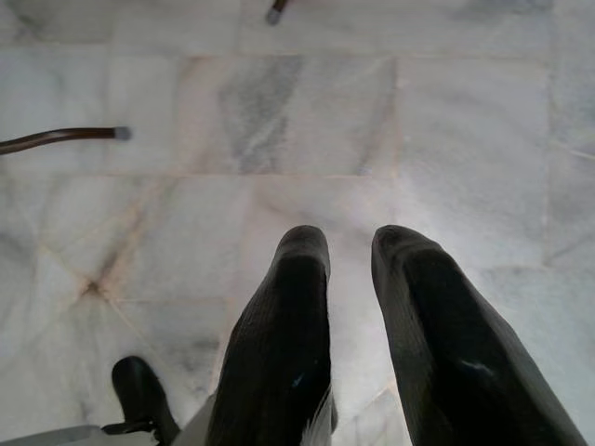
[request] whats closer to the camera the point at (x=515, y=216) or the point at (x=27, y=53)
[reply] the point at (x=515, y=216)
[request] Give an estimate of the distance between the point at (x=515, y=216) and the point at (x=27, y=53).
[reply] 1107 mm
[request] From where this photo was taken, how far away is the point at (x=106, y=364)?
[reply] 670 mm
